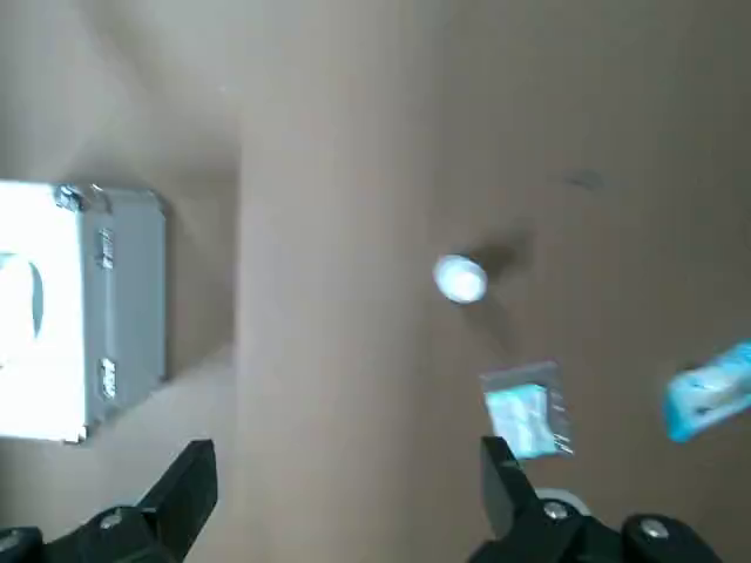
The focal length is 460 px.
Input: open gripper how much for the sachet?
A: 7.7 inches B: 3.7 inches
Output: B
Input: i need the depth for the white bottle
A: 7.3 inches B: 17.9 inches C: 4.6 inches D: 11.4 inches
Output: B
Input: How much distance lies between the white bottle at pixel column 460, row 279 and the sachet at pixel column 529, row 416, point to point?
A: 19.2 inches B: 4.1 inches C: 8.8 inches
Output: C
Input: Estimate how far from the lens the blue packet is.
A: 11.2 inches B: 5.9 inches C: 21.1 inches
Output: C
